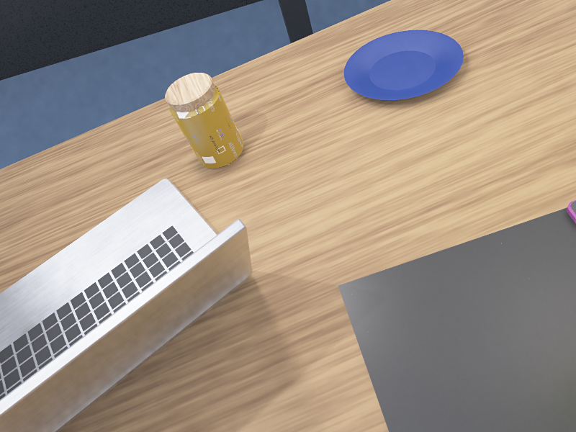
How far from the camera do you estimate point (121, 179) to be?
26.29 inches

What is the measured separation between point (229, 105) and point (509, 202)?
0.448 m

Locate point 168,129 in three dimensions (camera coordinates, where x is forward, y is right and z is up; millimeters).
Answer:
(716, -196, 141)

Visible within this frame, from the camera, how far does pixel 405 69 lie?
641 mm

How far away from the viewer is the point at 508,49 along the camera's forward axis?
61.4cm

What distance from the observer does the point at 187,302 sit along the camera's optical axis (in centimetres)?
35.8

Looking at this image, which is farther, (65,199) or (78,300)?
(65,199)

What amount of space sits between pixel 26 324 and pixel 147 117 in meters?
0.390

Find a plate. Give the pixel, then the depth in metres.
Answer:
[403, 65], 0.649 metres

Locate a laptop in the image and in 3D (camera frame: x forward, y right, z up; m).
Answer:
[101,290], at (0.523, -0.224, -0.089)

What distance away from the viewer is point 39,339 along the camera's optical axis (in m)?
0.500

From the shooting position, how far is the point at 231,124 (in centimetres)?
59.1

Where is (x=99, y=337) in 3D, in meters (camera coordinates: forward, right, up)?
(0.263, -0.114, -0.073)

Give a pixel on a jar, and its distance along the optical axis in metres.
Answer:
(204,119), 0.553 metres

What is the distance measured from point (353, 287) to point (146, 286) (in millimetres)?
239

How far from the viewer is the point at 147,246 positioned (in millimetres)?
546

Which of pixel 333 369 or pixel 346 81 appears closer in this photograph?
pixel 333 369

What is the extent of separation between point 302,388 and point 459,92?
432 millimetres

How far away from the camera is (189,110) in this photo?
21.32 inches

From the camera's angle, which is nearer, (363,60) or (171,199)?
(171,199)
